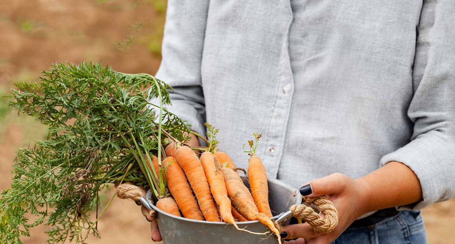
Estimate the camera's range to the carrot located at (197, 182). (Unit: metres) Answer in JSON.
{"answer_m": 1.121}
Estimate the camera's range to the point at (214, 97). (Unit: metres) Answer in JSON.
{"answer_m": 1.301}
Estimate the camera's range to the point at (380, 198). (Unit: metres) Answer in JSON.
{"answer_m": 1.142}
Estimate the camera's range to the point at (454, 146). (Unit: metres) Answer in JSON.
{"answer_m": 1.189}
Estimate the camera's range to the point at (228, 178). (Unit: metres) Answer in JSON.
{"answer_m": 1.119}
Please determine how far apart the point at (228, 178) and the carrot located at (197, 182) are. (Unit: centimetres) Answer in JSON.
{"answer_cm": 5.1}
